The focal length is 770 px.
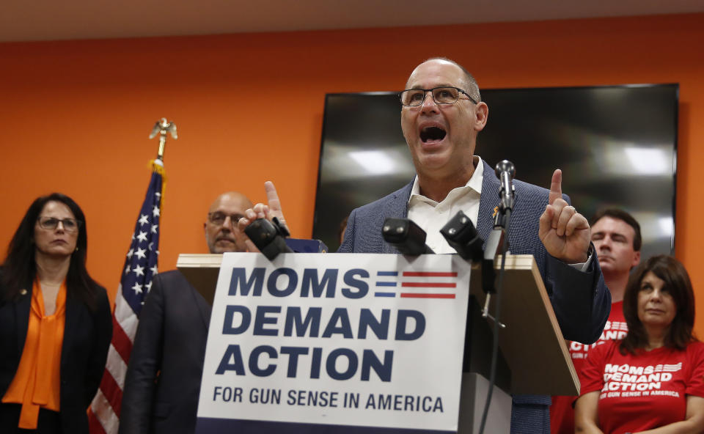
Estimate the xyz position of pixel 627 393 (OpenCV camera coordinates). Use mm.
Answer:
(1080, 692, 3014)

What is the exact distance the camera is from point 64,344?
11.6ft

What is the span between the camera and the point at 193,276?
1571 mm

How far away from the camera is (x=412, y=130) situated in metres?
2.14

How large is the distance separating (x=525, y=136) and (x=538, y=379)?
292 centimetres

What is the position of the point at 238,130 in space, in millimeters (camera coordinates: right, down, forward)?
(-729, -559, 4945)

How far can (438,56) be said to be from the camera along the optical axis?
4.70 meters

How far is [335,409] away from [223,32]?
4.27 m

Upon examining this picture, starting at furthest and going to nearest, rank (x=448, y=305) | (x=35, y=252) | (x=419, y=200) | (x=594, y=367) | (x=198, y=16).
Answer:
(x=198, y=16) > (x=35, y=252) > (x=594, y=367) > (x=419, y=200) > (x=448, y=305)

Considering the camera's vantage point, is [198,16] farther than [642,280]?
Yes

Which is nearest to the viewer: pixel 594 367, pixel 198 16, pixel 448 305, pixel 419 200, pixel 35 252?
pixel 448 305

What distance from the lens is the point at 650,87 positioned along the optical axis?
414 cm

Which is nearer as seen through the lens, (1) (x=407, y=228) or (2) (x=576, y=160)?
(1) (x=407, y=228)

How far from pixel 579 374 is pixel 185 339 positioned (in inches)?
65.1

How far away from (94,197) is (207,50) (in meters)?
1.23

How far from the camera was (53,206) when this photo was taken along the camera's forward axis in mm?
3900

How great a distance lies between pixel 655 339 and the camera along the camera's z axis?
125 inches

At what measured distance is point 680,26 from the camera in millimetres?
4332

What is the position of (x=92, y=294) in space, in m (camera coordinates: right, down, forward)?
(-1.28, 0.38, 3.79)

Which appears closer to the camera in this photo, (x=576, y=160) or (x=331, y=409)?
(x=331, y=409)

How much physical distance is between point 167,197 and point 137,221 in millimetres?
569

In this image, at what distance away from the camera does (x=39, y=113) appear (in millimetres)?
5371

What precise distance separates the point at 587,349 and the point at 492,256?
2237 mm
